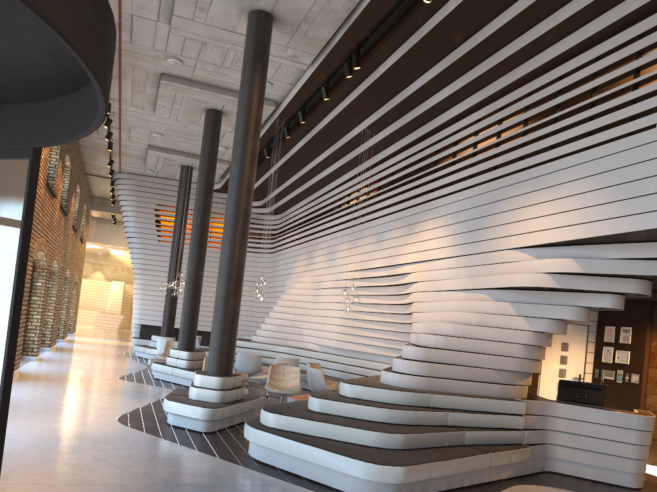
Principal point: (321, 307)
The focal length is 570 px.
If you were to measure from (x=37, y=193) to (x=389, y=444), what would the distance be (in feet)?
28.5

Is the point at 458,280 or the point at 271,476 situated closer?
the point at 271,476

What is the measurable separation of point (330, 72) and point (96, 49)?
27.1 ft

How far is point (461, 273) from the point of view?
865cm

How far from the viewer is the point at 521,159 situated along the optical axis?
7.72m

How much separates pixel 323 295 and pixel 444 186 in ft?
18.3

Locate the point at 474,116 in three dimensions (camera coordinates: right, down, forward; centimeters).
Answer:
(241, -301, 892)

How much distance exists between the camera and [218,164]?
16.9 m

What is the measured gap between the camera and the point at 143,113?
13480 millimetres

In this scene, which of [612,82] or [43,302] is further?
[43,302]

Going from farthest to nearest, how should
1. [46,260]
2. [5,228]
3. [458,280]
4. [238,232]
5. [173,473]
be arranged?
[46,260] > [458,280] > [238,232] > [173,473] > [5,228]

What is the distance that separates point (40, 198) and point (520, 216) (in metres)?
9.00

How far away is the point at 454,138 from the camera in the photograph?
9.41 m

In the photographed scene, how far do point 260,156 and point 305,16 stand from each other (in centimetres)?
774

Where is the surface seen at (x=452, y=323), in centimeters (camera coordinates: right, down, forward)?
(185, 23, 806)

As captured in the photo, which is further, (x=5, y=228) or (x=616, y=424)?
(x=616, y=424)

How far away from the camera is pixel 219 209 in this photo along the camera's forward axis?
20.5 meters

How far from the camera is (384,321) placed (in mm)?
12707

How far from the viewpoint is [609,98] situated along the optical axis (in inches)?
254

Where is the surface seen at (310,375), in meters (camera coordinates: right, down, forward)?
(-0.21, 1.30, 10.66)

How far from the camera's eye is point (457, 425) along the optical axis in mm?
6710

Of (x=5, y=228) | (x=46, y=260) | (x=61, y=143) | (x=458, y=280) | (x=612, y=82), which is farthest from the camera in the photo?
(x=46, y=260)

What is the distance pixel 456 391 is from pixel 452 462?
4.96 feet
